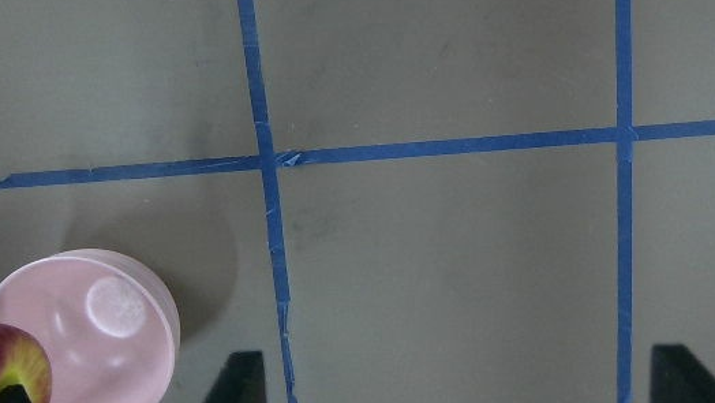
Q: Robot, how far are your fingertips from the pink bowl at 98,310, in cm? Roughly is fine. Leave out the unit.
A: 37
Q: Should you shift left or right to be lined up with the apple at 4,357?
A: left
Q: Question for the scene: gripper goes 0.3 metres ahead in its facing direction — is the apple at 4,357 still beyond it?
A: No
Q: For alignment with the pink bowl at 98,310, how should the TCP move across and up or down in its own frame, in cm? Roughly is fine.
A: 23 to the left, 9 down
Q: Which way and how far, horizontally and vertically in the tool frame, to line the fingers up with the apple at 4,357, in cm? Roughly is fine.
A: 21 to the left, 7 down
